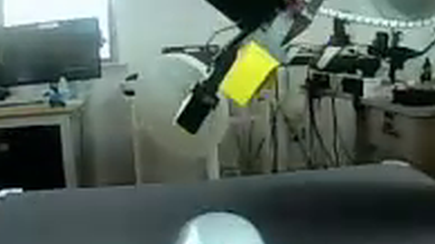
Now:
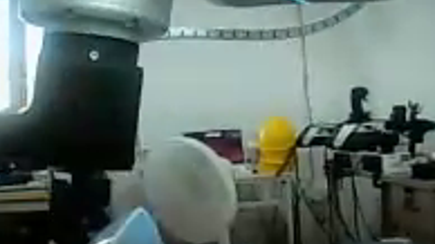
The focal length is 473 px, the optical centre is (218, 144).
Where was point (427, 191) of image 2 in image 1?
[406, 117]
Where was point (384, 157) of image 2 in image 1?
[365, 81]
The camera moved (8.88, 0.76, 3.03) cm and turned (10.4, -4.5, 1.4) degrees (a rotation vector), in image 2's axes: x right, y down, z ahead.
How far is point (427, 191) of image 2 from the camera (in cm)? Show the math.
Match in image 1: (406, 117)
Lens distortion: too large to triangulate
Estimated depth ≈ 150.6 cm
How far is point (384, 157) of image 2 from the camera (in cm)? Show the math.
Match in image 1: (365, 81)
Lens distortion: too large to triangulate
Estimated depth ≈ 185.2 cm
